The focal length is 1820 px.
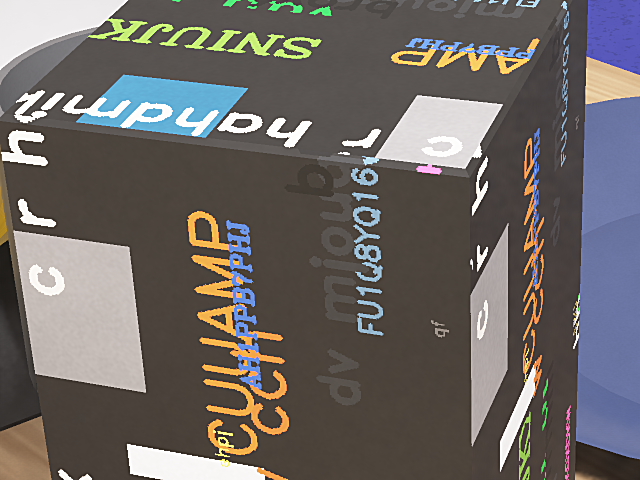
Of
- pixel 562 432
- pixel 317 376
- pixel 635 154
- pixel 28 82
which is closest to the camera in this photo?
pixel 317 376

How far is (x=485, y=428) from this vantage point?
10.25 inches

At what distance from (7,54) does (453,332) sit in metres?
0.48

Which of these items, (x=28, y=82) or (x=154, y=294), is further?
(x=28, y=82)

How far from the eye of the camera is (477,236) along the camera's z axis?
0.789 ft

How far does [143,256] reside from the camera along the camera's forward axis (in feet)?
0.84

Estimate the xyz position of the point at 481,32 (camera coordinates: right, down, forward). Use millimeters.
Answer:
(24, -31, 269)

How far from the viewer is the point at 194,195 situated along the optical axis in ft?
0.81

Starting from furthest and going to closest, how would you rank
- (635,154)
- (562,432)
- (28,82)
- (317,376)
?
1. (635,154)
2. (28,82)
3. (562,432)
4. (317,376)

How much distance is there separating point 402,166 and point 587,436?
0.813 feet

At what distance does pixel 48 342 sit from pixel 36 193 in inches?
1.01

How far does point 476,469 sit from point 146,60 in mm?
76

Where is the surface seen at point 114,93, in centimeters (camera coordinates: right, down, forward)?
(-2.9, -2.1, 25.7)

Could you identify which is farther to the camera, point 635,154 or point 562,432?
point 635,154

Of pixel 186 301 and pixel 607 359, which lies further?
pixel 607 359

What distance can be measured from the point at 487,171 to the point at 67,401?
77mm

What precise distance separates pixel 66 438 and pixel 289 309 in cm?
4.9

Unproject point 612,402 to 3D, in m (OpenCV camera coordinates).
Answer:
(0.082, 0.045, 0.508)

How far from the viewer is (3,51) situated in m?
0.70

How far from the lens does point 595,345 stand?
0.54 metres

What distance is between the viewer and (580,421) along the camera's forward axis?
483 mm

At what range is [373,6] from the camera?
28.0cm

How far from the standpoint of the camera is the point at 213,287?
0.836 feet
